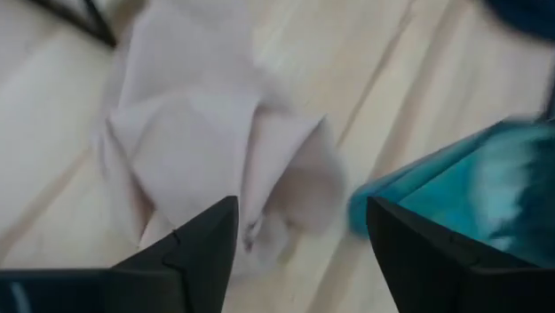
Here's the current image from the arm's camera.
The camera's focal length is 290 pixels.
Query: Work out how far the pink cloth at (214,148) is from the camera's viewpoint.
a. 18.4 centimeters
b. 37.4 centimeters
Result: a. 18.4 centimeters
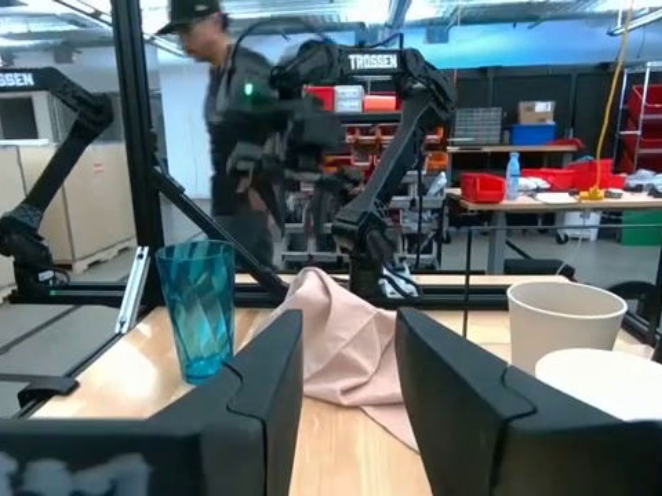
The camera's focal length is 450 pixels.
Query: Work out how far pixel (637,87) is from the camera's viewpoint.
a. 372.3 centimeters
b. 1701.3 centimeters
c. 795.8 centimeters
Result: a. 372.3 centimeters
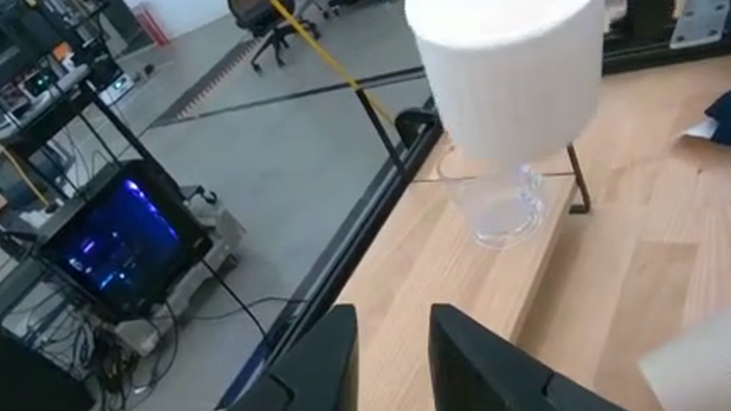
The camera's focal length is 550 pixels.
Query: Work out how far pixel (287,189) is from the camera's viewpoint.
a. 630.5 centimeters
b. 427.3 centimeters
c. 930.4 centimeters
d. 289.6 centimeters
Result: d. 289.6 centimeters
